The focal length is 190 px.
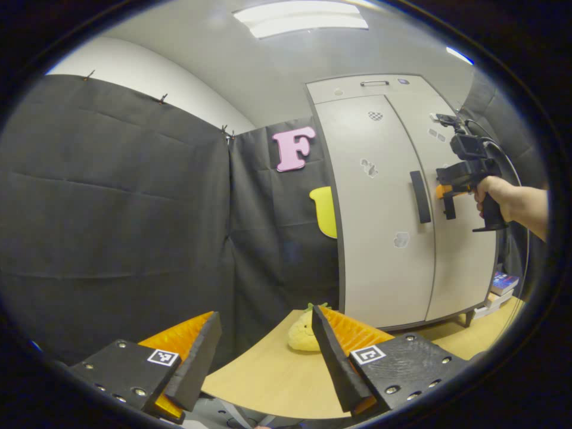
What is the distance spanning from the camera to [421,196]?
39.5cm

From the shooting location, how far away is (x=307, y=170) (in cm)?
116.3

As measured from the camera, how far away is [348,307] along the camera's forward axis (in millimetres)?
471

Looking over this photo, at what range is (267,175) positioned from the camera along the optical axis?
1251mm

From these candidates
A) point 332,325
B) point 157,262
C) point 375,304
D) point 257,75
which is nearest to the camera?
point 332,325

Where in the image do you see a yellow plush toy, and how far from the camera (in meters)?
[302, 333], 0.555 meters

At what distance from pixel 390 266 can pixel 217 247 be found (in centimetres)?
93.2

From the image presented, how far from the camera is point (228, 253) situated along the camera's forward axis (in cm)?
113.8

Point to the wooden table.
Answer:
(264, 381)

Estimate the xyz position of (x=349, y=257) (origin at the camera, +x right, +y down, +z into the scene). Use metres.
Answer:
(0.177, 0.131, 0.494)

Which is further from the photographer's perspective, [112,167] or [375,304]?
[112,167]

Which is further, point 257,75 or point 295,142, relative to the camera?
point 257,75

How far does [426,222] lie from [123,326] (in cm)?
111.9

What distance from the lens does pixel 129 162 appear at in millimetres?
609

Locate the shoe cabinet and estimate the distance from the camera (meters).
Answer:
(389,202), 0.462 meters

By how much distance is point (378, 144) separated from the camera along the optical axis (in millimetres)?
484

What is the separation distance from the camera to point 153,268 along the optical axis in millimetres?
659

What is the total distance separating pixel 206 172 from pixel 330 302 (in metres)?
1.213

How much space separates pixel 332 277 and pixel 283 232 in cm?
42.9

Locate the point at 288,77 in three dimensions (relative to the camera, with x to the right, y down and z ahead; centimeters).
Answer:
(11.3, -207.4, 191.9)
